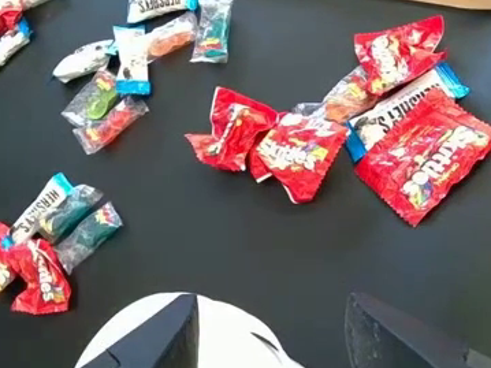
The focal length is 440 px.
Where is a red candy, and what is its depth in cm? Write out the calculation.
Position in the image: (427, 153)
Endpoints: (383, 198), (467, 113)
Span in pixels = √((467 - 383)² + (198 - 113)²) = 120 px
Real span ≈ 8.0 cm
Distance from the camera = focal length · real span / span in pixels = 440 · 8.0 / 120 = 29.3 cm
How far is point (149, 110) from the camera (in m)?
0.44
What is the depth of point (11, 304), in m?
0.43
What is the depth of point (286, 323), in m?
0.33
